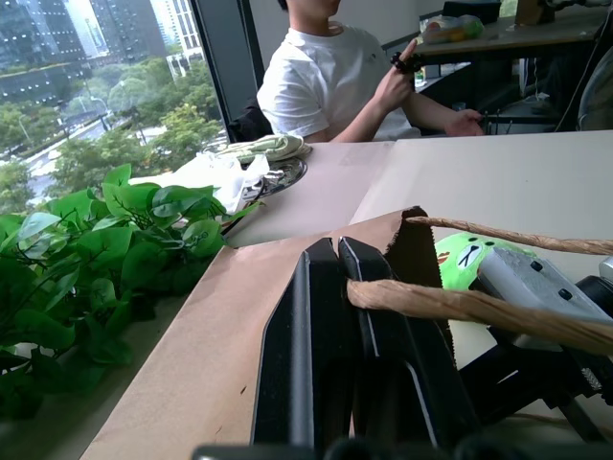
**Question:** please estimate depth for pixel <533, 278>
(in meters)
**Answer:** 0.162 m.

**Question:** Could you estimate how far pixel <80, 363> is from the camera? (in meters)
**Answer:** 0.334 m.

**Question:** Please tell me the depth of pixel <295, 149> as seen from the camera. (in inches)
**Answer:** 28.6 in.

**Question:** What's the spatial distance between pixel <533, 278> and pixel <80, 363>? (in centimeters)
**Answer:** 35.7 cm.

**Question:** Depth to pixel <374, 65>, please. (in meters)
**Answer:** 0.958 m.

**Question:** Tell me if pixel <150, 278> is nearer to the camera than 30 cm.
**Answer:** No.

